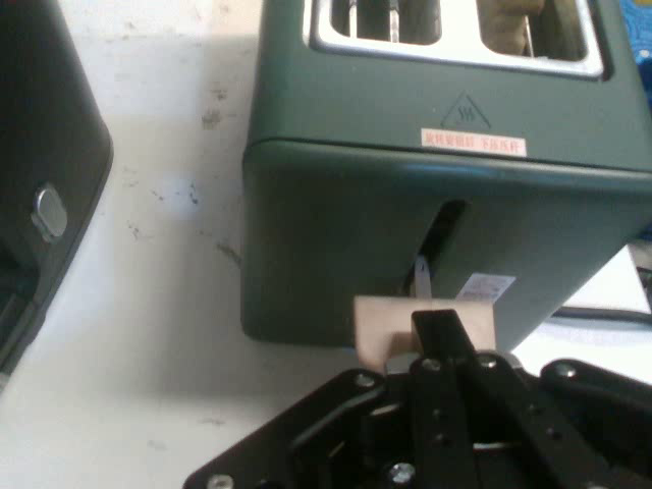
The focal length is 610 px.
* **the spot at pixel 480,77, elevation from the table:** 6.2 in
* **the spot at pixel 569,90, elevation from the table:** 6.2 in
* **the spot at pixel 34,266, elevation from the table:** 1.1 in
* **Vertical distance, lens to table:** 11.4 in
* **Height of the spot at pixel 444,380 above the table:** 6.7 in
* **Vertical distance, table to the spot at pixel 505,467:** 7.1 in
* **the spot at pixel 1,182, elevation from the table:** 3.2 in
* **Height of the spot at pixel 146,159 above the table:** 0.0 in
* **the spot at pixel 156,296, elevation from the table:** 0.0 in
